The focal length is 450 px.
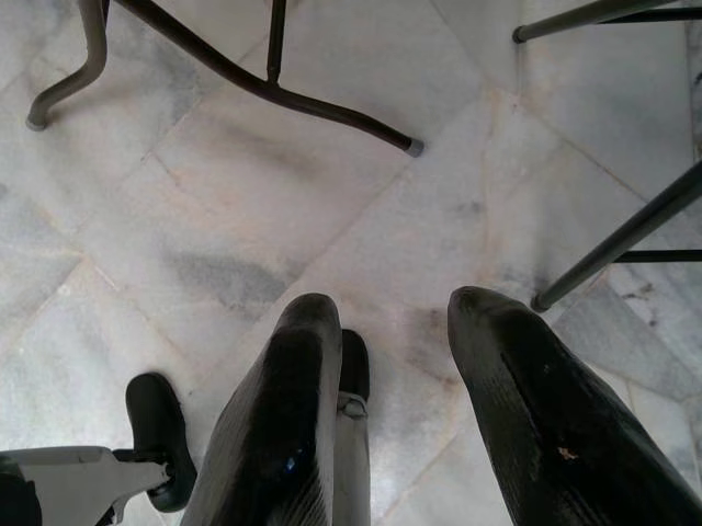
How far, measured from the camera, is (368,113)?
69.0 cm

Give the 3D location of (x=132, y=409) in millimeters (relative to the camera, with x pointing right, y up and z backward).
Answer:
(-315, -213, -630)

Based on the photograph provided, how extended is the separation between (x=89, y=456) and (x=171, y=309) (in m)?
0.273

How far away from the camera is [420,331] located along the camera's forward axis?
644mm

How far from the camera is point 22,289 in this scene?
2.273 feet

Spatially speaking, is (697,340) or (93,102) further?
(93,102)

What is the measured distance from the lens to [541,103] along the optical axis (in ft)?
2.219

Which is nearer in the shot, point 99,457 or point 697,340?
point 99,457

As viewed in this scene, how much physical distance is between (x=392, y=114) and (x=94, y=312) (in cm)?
55.2

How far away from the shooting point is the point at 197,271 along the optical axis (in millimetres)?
675

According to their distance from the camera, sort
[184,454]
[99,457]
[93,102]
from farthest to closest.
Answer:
[93,102], [184,454], [99,457]

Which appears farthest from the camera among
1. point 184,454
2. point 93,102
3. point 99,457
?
point 93,102

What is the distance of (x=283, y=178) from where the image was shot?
0.685m

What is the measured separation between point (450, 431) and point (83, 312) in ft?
1.896

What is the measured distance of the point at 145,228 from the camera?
0.691 m

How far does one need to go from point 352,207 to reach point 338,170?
2.49 inches

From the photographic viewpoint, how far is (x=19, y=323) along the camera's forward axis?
0.685 meters

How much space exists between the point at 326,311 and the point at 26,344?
2.575 feet

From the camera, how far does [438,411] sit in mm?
628

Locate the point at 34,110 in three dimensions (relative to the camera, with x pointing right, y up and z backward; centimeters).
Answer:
(-48.0, 22.7, -66.4)

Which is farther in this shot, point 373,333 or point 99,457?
point 373,333

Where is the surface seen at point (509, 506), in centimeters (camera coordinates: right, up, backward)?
(2.5, -4.0, -7.1)

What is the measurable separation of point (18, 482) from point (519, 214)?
0.643 meters
